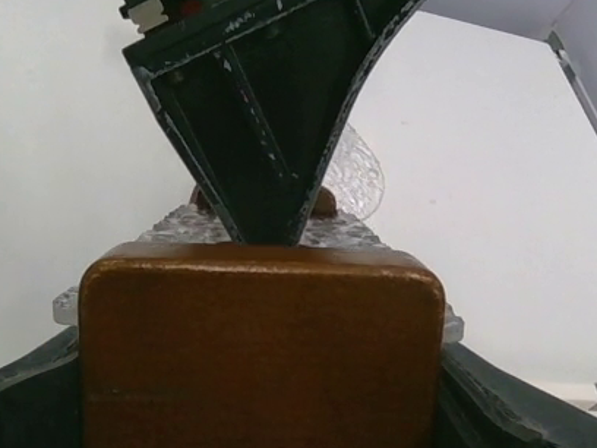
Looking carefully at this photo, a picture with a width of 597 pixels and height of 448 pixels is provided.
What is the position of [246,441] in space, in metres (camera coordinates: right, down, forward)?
(-0.008, 0.035, 0.100)

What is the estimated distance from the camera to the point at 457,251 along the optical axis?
0.508 metres

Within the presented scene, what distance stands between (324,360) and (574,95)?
718mm

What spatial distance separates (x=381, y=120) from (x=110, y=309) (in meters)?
0.504

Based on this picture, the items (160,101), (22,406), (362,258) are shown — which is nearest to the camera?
(22,406)

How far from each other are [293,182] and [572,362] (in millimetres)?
367

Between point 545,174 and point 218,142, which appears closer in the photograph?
point 218,142

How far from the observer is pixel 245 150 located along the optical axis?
192 mm

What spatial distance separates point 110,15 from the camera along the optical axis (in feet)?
1.768

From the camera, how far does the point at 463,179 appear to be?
1.859 feet

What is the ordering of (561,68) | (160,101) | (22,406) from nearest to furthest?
(22,406), (160,101), (561,68)

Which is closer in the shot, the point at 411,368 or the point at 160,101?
the point at 411,368

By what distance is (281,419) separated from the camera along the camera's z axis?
10.0cm

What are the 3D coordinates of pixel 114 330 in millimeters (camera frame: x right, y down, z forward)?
(-29, 17, 97)

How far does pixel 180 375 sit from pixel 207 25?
0.106 metres

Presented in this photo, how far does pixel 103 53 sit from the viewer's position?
1.662ft

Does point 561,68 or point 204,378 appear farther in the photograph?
point 561,68

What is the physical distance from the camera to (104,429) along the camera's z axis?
9.8cm

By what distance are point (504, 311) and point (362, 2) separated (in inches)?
14.29

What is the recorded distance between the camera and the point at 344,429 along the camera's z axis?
0.331ft

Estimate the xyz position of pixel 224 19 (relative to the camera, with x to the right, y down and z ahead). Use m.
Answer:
(-0.020, -0.054, 0.170)

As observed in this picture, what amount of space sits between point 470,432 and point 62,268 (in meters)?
0.328

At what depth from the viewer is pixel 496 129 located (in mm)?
634
